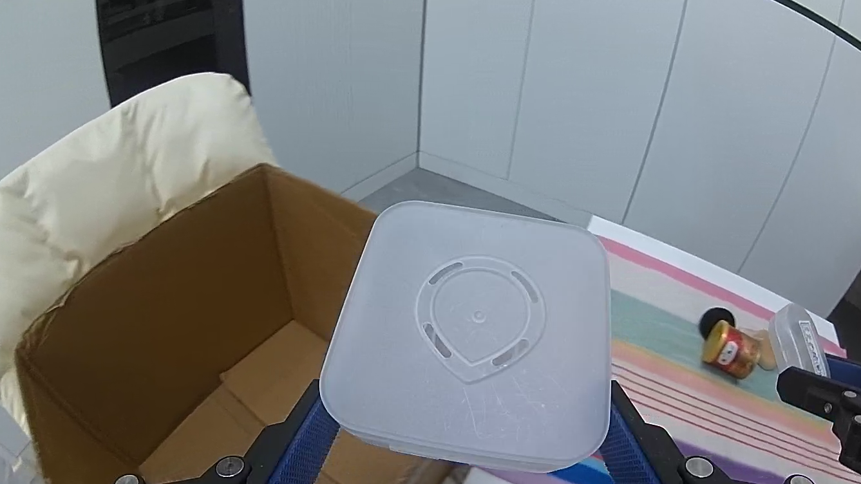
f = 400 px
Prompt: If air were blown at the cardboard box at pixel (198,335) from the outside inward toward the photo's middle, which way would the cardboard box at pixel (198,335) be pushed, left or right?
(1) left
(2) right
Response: 2

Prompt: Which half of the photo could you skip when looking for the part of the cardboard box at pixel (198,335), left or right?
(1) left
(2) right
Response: 2

